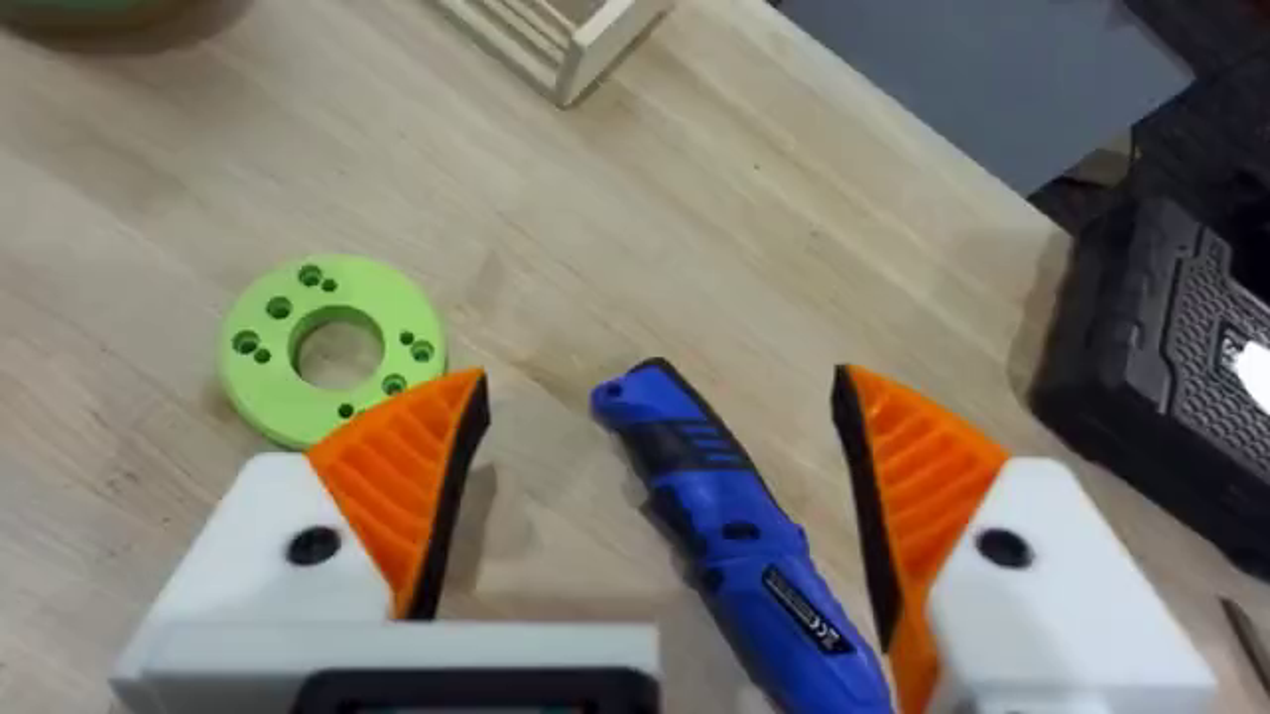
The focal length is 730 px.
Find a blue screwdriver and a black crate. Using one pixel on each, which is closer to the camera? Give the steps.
Blue screwdriver: pixel (725, 518), depth: about 31.6 cm
Black crate: pixel (1173, 340), depth: about 41.6 cm
Compare the depths: 31.6 < 41.6
Closer: blue screwdriver
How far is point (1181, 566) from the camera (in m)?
0.446
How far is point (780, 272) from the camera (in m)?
0.420
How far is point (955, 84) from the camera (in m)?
1.328
